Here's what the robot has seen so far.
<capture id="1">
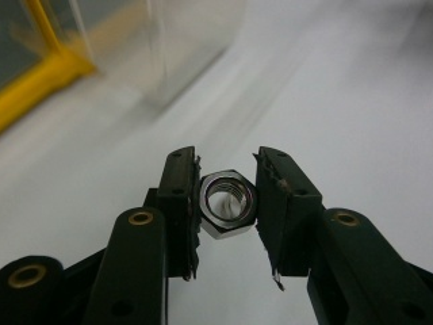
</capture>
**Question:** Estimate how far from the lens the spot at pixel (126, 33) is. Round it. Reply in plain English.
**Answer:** Maybe 0.16 m.

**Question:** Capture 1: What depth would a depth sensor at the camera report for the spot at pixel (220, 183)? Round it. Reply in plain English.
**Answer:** 0.10 m from the camera.

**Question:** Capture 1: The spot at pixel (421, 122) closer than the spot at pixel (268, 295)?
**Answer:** No

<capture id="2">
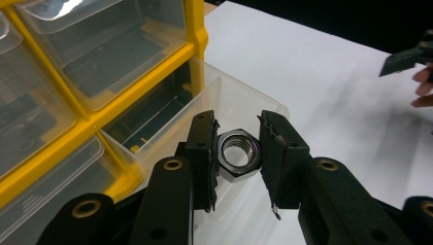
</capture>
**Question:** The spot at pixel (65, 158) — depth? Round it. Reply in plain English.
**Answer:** The spot at pixel (65, 158) sits about 0.16 m away.

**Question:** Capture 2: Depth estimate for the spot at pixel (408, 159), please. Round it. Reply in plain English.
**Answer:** Estimated at 0.28 m.

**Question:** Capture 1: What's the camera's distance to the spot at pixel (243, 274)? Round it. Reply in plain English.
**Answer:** Roughly 0.18 m from the viewpoint.

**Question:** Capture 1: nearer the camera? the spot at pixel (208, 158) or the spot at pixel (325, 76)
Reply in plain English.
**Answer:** The spot at pixel (208, 158), it seems.

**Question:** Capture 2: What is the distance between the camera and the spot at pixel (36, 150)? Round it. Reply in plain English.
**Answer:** Maybe 0.15 m.

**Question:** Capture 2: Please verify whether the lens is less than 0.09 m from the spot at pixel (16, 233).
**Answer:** No

